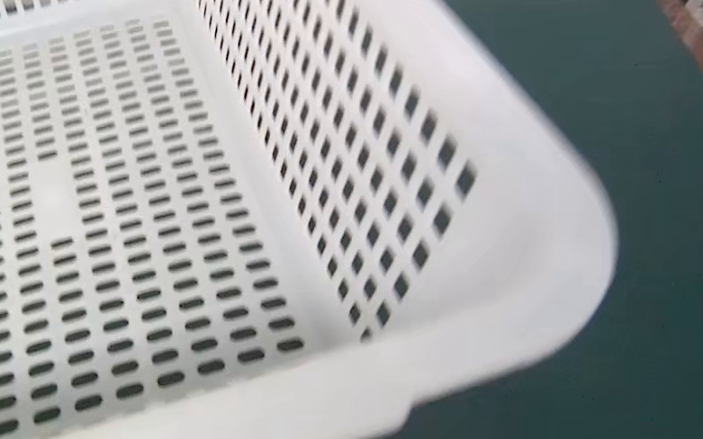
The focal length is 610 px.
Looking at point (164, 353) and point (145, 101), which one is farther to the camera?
point (145, 101)

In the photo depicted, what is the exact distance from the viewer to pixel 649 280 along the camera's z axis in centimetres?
28.5

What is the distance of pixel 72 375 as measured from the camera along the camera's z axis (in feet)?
0.688

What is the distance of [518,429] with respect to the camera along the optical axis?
234 mm

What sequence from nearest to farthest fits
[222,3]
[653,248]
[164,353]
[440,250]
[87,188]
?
[440,250] → [164,353] → [87,188] → [653,248] → [222,3]

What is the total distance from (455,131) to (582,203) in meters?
0.039

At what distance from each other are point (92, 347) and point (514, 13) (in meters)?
0.304

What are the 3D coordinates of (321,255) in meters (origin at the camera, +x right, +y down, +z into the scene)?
(-0.013, 0.013, 0.242)

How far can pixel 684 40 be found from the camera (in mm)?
397

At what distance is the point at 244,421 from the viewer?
11.0cm

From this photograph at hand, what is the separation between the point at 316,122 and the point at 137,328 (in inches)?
4.04

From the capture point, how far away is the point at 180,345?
0.225 m

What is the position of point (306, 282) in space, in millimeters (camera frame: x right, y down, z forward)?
(-19, 24, 246)

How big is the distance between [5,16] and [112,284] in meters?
0.198

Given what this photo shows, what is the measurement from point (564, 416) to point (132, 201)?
18.9 centimetres

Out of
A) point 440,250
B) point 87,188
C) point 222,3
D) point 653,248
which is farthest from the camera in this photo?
point 222,3

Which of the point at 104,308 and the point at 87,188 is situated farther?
the point at 87,188

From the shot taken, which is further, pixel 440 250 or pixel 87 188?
pixel 87 188

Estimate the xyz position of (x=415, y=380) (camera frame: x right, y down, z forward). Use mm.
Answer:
(11, 29, 123)

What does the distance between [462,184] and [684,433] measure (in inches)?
5.08

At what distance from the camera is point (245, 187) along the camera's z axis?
0.279 metres

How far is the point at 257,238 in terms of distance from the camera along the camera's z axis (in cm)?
26.2

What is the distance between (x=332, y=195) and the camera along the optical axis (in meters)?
0.234
